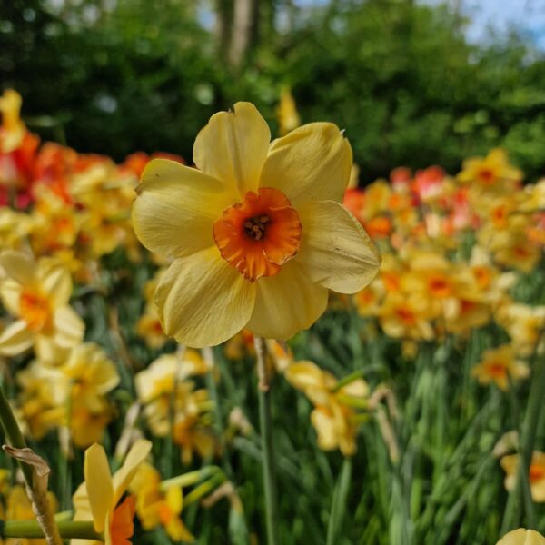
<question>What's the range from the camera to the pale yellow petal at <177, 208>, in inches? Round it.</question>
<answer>Around 12 inches</answer>
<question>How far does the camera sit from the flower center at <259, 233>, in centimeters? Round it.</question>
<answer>Around 32 centimeters</answer>
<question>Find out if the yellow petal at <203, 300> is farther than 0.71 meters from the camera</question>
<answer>Nope</answer>
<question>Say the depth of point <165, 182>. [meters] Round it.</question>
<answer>Around 0.30 meters</answer>
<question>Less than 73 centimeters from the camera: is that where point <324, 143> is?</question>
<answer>Yep</answer>
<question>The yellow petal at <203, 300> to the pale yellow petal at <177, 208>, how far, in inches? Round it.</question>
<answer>Around 1 inch</answer>
